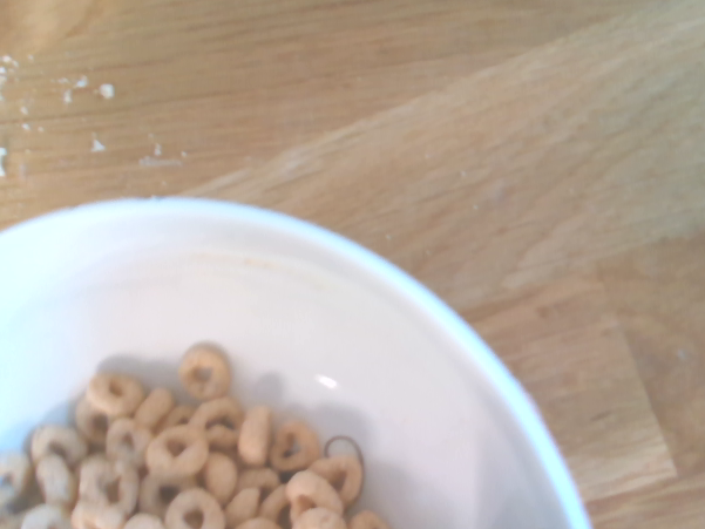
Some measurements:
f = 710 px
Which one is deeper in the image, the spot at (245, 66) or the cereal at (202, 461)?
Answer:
the spot at (245, 66)
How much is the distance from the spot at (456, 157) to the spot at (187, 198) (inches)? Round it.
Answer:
3 inches
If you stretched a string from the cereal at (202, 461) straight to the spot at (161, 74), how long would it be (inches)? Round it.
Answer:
4 inches
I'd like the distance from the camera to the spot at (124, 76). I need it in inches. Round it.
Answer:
7 inches
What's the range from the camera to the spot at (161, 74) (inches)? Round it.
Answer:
7 inches
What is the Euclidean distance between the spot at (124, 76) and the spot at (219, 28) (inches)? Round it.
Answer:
1 inch
